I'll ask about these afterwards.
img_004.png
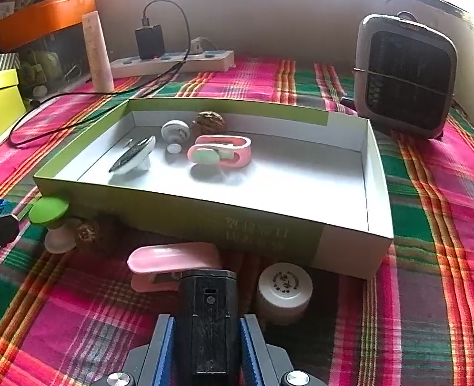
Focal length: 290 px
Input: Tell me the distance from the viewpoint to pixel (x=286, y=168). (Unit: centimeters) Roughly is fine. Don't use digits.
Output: twenty-three centimetres
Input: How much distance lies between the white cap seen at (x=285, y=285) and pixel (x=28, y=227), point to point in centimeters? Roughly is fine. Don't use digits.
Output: twenty centimetres
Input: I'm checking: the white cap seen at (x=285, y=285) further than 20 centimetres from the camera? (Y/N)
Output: N
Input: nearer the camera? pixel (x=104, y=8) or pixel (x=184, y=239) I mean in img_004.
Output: pixel (x=184, y=239)
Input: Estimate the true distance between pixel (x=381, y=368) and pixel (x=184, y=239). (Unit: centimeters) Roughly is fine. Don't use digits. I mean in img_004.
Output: thirteen centimetres
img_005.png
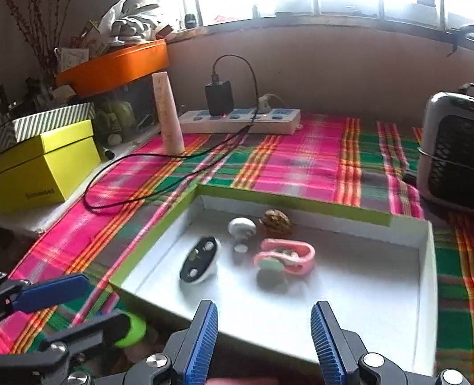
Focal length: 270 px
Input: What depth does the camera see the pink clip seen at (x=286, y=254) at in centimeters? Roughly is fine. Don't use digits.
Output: twenty-two centimetres
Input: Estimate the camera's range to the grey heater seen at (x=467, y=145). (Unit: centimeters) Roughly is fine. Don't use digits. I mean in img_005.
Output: twenty-one centimetres
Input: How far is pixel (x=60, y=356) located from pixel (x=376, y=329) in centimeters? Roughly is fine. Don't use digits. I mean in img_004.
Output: seventeen centimetres
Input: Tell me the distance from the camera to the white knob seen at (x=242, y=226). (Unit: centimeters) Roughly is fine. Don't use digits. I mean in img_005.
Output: twenty-five centimetres
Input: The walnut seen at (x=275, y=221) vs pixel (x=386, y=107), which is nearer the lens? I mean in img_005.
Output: the walnut seen at (x=275, y=221)
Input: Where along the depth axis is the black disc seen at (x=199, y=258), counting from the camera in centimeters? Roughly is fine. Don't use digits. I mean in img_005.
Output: twenty-two centimetres
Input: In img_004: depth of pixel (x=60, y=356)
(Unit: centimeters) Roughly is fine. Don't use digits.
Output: eleven centimetres
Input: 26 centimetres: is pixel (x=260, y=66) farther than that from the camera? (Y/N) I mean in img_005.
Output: Y
